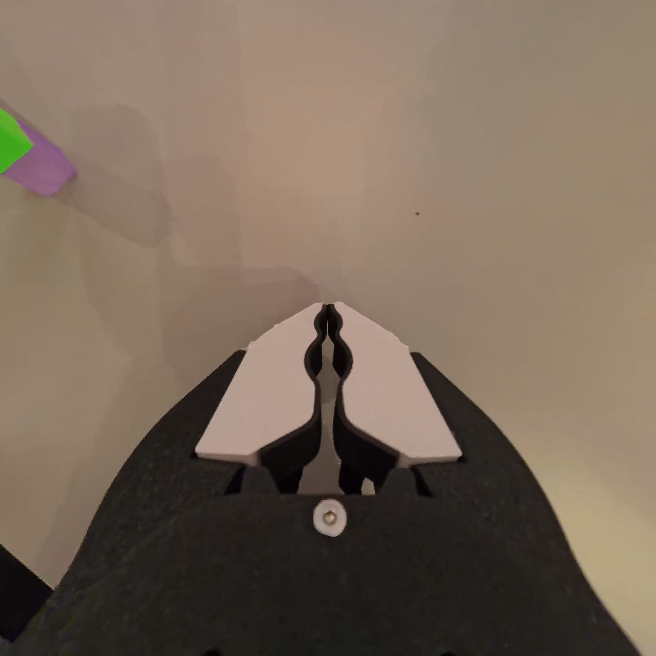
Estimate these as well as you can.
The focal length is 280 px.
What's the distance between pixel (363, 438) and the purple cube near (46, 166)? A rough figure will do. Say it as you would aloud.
twenty-four centimetres
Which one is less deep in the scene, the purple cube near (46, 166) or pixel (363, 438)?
pixel (363, 438)
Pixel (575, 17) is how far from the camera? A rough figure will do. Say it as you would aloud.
sixteen centimetres
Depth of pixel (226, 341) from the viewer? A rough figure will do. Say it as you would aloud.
seventeen centimetres
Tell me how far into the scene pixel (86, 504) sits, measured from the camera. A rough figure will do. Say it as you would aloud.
seventeen centimetres
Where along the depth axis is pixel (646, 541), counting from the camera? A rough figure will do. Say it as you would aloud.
fourteen centimetres
